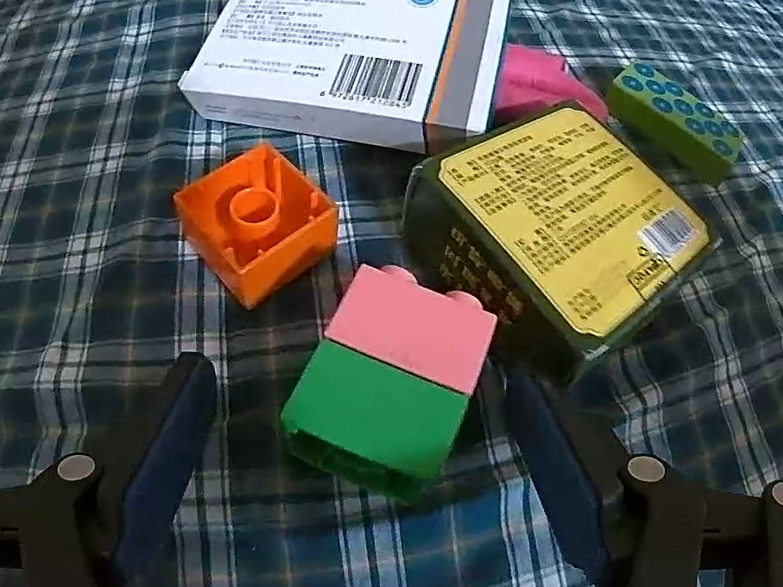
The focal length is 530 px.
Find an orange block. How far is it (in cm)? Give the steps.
Location: (259, 230)
Opposite edges: (202, 259), (313, 182)
Span in pixels = sqrt((313 - 202)^2 + (259 - 182)^2) = 135 px
Real span: about 3.5 cm
Distance = focal length * real span / span in pixels = 530 * 3.5 / 135 = 13.7 cm
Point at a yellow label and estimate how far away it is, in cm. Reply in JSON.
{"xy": [565, 230], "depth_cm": 12.2}
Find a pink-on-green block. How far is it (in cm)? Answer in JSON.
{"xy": [392, 387], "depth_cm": 9.8}
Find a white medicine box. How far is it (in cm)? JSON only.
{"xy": [357, 59], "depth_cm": 16.1}
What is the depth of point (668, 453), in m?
0.117
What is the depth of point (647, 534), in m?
0.057
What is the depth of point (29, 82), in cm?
19.7
